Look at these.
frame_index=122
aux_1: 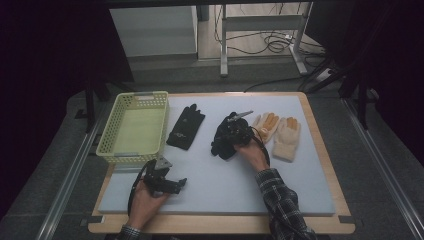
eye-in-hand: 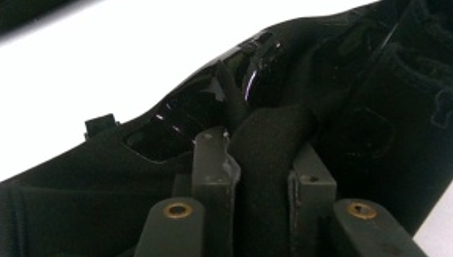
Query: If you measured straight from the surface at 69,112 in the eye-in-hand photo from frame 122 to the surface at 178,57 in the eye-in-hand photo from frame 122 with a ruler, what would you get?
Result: 50 millimetres
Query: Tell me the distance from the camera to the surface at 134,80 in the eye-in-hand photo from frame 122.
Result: 141 millimetres
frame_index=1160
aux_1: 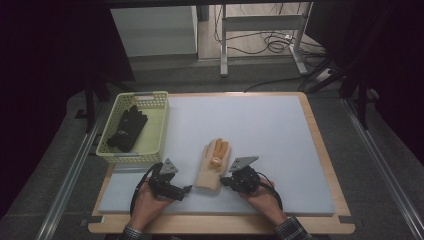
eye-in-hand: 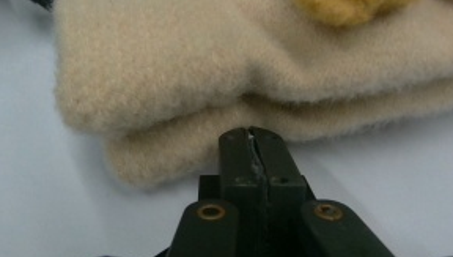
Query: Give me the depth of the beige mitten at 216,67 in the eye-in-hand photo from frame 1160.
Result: 89 millimetres
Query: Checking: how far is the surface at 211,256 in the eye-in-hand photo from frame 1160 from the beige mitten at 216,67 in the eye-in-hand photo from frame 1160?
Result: 49 millimetres
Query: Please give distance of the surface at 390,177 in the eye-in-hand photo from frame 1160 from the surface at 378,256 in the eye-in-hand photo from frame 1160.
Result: 77 millimetres
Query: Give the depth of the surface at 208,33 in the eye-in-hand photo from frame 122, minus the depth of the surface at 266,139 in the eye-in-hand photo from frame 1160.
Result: 56 millimetres
